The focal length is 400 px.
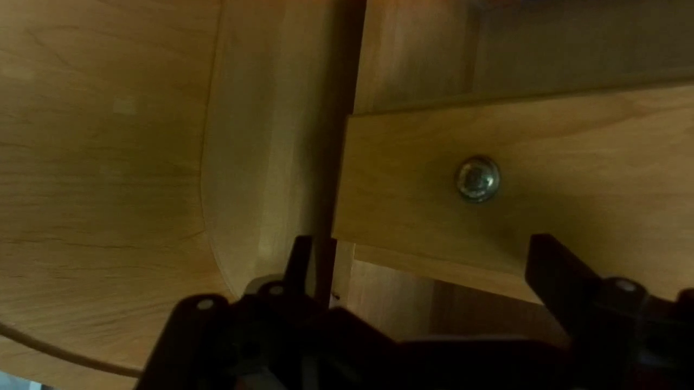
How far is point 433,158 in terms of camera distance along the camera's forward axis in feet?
0.681

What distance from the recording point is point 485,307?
0.329m

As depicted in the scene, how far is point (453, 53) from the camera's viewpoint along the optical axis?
336 mm

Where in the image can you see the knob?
(477, 179)

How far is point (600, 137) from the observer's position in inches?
6.21

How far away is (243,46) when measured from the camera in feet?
1.038

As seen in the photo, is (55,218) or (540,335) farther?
(540,335)

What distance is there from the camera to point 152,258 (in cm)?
28.4

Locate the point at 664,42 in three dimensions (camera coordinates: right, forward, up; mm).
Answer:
(217, 274, 107)

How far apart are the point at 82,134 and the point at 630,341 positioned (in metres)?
0.290

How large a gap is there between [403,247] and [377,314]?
92 millimetres

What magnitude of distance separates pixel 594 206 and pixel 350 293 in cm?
16.0

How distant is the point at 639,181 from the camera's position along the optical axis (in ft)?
0.486

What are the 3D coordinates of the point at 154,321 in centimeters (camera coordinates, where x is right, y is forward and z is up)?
(-14.1, 28.8, -9.0)

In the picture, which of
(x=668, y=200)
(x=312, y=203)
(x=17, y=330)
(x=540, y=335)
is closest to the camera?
(x=668, y=200)

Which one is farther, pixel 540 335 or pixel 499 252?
pixel 540 335

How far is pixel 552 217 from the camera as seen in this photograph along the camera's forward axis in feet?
0.550

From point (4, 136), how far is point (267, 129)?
0.552ft
